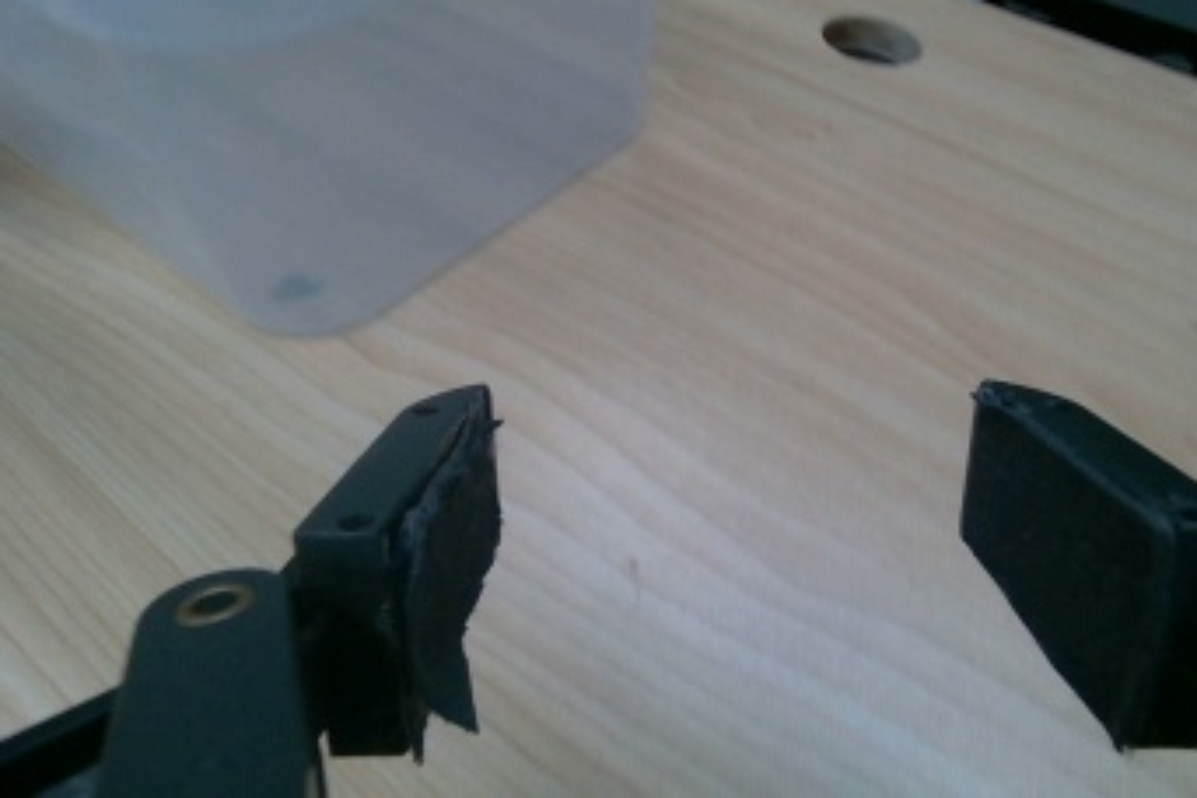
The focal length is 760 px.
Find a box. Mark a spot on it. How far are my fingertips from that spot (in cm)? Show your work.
Where the fingertips would meet: pixel (727, 422), depth ≈ 11.2 cm
Box: pixel (309, 113), depth ≈ 18.3 cm
Forward = object depth - fingertip depth = 18.3 - 11.2 = 7.1 cm
Right of the fingertips ≈ -9.5 cm
Down from the fingertips ≈ -7.0 cm
Distance = √(forward² + right² + down²) = √(7.1² + (-9.5)² + (-7.0)²) = 13.8 cm
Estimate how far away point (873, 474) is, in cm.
20.9
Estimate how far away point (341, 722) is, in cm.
6.9
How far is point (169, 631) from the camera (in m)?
0.062
